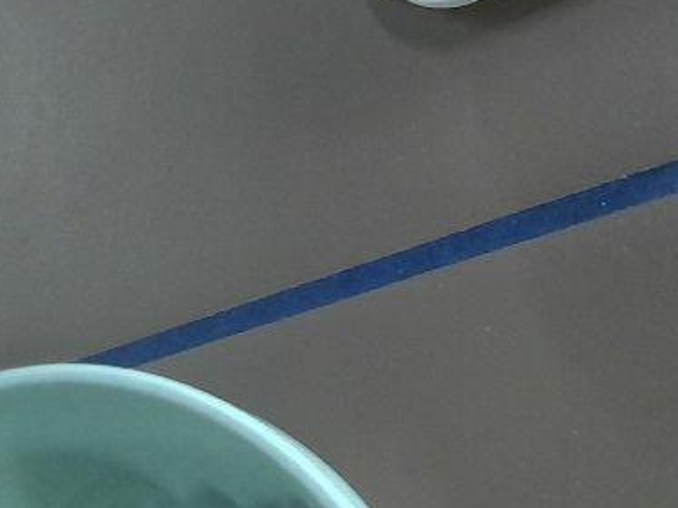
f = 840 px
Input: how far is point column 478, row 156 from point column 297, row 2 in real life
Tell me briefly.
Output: Somewhere around 0.093 meters.
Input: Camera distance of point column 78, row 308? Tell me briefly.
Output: Maybe 0.347 meters.
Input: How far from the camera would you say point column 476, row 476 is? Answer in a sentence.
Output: The camera is 0.269 meters from point column 476, row 476.
